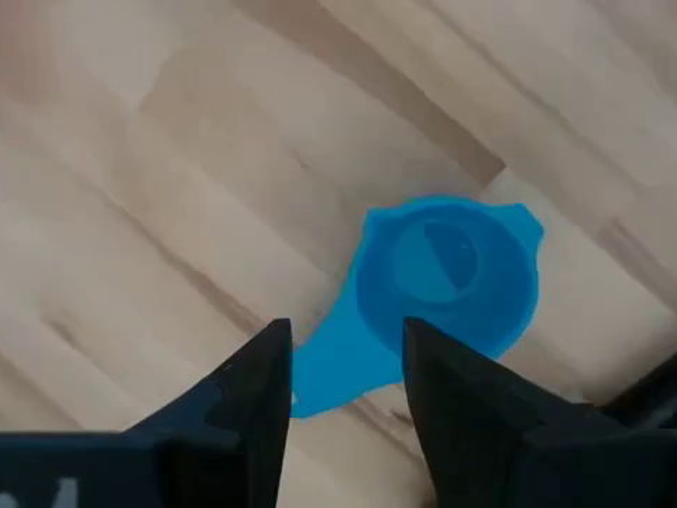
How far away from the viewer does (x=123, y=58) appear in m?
0.22

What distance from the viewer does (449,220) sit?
7.76 inches

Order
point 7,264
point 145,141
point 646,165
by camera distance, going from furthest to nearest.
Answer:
1. point 7,264
2. point 145,141
3. point 646,165

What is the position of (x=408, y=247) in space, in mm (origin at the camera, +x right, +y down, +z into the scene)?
(32, -3, 216)

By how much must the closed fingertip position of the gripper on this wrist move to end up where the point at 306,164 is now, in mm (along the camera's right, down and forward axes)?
(-19, -63, 113)

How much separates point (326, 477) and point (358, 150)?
18.7 centimetres

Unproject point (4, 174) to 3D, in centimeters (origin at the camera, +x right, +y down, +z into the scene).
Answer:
(-18.5, -4.4, 24.2)

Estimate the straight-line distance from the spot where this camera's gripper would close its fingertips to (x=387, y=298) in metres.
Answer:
0.10

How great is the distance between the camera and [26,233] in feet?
0.82

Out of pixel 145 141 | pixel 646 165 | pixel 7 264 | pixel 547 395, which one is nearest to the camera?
pixel 547 395

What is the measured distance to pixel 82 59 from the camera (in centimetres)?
22.1

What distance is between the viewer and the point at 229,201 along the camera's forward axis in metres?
0.23

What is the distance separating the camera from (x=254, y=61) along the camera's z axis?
0.21m

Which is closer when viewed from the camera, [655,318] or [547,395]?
[547,395]

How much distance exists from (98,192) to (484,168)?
7.75 inches

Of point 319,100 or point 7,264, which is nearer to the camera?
point 319,100

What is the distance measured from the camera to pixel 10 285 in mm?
260

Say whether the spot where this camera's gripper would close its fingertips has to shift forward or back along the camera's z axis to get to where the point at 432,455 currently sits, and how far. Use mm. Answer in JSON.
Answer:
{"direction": "back", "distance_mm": 22}

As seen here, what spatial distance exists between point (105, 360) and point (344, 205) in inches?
6.79

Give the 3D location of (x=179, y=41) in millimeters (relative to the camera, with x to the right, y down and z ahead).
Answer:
(-76, -101, 214)

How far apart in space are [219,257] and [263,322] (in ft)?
0.14

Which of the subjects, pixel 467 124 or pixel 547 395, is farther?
pixel 467 124

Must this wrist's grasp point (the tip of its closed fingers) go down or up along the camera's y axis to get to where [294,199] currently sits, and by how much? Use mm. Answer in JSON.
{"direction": "up", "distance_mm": 46}

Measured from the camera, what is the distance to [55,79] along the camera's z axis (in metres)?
0.23

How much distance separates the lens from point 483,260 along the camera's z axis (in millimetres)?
206

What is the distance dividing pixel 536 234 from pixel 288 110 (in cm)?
12.2

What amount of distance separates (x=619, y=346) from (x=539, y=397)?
192 millimetres
